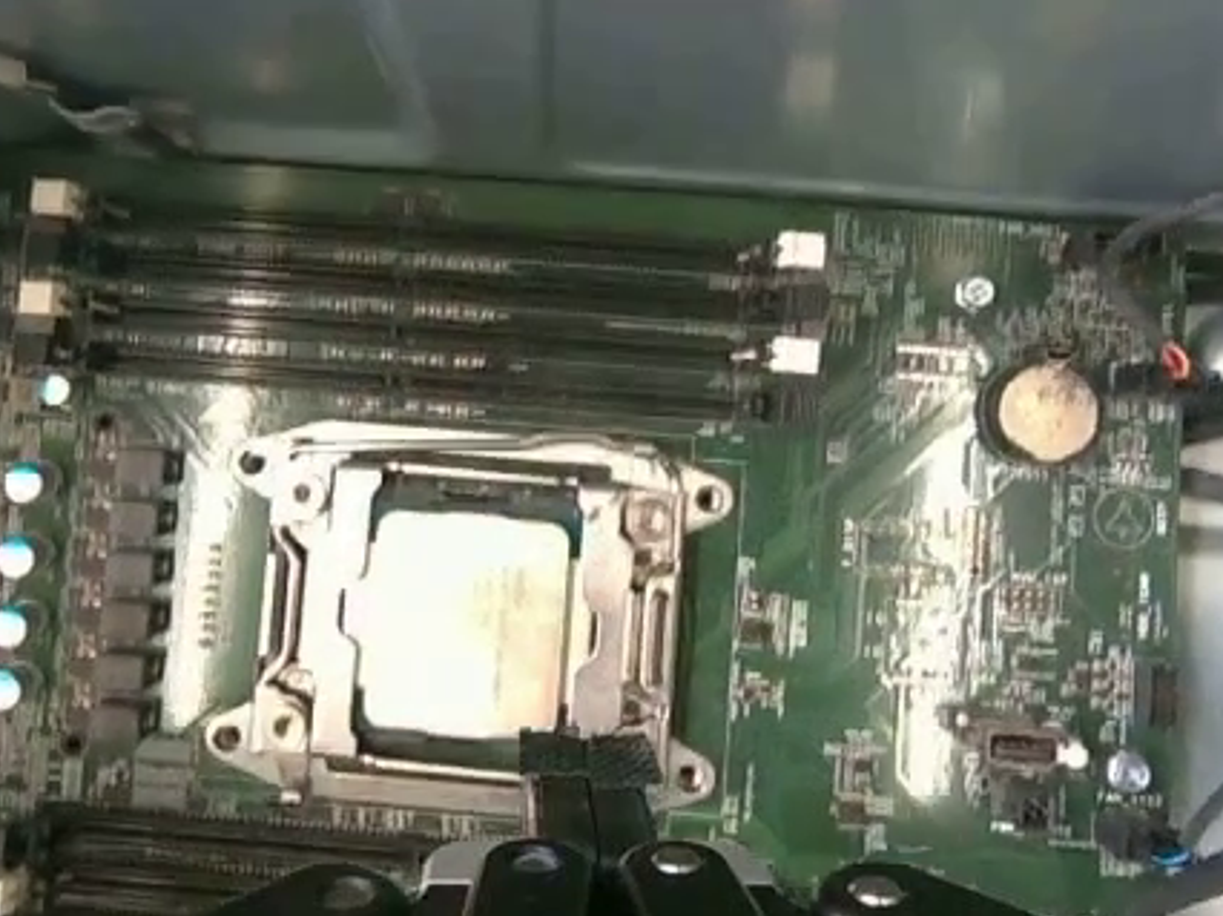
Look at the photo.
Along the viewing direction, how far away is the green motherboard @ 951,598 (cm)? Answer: 23.3 centimeters
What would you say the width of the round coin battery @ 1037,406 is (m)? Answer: 0.024 meters
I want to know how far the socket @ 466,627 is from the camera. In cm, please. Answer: 22.7 centimeters
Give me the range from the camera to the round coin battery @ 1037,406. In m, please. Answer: 0.230 meters
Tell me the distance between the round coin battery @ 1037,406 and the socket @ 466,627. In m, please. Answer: 0.124 meters
